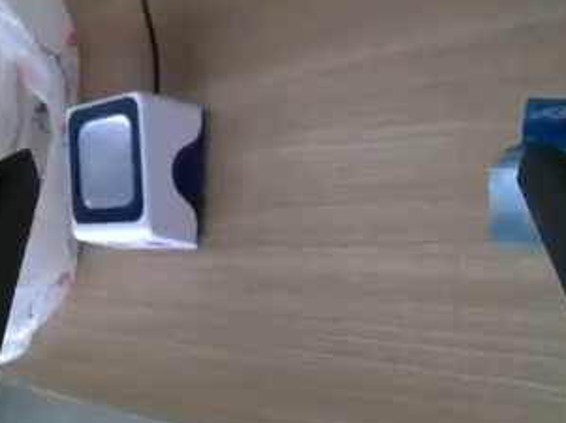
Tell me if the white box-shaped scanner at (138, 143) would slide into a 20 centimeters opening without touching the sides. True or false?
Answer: true
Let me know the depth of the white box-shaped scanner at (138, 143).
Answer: ~469 millimeters
